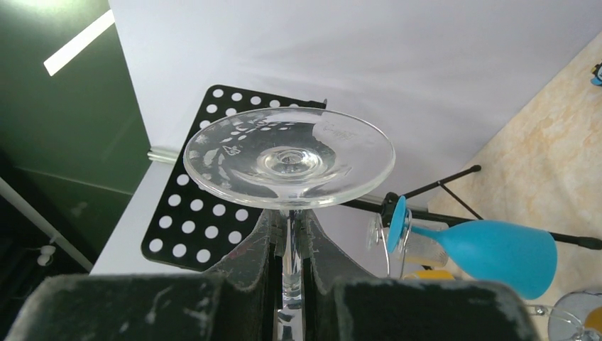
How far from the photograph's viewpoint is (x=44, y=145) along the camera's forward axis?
1.372m

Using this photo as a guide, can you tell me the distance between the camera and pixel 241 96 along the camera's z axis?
669mm

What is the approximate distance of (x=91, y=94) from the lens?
1.158m

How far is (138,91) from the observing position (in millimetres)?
841

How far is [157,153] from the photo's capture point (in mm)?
975

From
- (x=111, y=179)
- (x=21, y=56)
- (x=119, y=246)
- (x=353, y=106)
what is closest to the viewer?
(x=353, y=106)

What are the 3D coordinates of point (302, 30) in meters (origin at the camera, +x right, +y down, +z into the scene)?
(0.003, -0.293, 0.634)

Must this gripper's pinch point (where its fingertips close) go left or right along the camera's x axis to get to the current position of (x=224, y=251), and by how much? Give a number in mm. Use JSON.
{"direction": "left", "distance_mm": 127}

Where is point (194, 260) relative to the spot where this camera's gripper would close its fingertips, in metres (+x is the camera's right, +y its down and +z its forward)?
(-0.176, 0.127, 0.365)

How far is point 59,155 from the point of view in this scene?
1.416m

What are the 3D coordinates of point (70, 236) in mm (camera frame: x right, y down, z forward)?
(-1608, 449, 2116)

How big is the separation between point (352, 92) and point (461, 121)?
27.8 cm

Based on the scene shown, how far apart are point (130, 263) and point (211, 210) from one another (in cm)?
41.7

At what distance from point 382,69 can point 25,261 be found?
2.399 metres

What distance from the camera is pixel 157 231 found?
53.0 cm

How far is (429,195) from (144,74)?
2.972 feet

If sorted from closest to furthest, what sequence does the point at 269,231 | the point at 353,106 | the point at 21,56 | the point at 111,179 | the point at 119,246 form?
the point at 269,231 → the point at 353,106 → the point at 119,246 → the point at 21,56 → the point at 111,179

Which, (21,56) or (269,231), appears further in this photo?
(21,56)

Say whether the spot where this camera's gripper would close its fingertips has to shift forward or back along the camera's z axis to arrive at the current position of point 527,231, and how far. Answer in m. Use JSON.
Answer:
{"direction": "forward", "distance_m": 0.195}

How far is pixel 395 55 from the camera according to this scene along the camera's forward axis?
0.644 metres

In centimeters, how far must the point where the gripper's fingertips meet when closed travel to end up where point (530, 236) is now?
32.5

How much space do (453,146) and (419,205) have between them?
29.0 centimetres

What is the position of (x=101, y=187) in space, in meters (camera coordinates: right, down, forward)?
(-1.041, 0.077, 1.588)

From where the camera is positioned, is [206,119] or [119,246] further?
[119,246]

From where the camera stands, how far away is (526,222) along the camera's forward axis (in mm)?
602

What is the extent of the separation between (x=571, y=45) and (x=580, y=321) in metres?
0.480
